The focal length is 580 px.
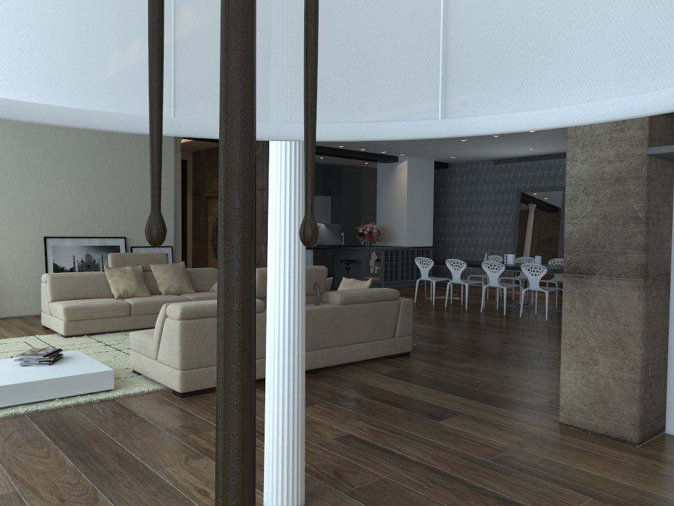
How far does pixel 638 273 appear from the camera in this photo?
348cm

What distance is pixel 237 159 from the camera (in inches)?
9.9

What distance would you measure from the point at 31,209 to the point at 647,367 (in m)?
7.97

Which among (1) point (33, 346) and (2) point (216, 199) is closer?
(1) point (33, 346)

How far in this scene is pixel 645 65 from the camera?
1.49ft

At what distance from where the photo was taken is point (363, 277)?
12.6m

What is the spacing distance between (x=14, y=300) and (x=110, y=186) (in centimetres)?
215

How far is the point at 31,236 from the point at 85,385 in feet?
15.9

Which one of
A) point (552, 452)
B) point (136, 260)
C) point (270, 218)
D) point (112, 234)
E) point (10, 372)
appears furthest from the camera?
point (112, 234)

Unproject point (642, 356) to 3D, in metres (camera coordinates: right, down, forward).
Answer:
(1.83, 0.62, 3.49)

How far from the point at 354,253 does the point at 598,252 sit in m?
9.17

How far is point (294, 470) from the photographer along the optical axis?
2.63 meters

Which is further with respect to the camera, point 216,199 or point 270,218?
point 216,199

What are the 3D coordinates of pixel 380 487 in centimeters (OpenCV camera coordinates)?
(22, 116, 289)

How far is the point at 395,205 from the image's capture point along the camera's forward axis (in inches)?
537

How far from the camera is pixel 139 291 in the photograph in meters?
7.48

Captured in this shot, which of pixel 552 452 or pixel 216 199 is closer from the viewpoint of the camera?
pixel 552 452

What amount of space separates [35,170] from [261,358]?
18.0ft

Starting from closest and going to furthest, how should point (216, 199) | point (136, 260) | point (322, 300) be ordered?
point (322, 300) → point (136, 260) → point (216, 199)

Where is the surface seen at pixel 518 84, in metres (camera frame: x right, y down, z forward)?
(0.17, -0.15, 0.53)

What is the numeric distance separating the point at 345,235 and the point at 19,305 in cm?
848

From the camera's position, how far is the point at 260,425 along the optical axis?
3787mm

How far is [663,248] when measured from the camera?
3630 millimetres
